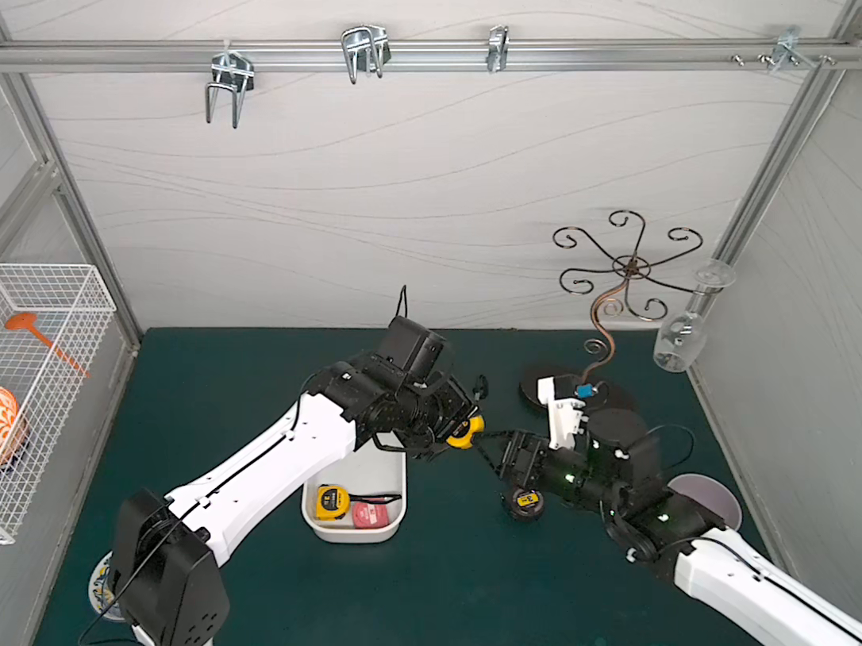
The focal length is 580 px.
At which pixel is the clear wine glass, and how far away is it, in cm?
(675, 340), 90.2 cm
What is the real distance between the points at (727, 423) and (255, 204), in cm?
99.9
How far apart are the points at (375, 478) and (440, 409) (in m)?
0.326
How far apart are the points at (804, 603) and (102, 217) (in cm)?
113.1
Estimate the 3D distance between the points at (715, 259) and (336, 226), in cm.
73.2
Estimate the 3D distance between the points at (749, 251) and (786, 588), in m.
0.785
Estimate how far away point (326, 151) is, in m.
0.957
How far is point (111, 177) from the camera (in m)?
0.978
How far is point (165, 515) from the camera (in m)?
0.478
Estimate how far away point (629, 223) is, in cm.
94.2
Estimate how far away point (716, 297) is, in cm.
117.3
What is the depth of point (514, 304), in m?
1.229
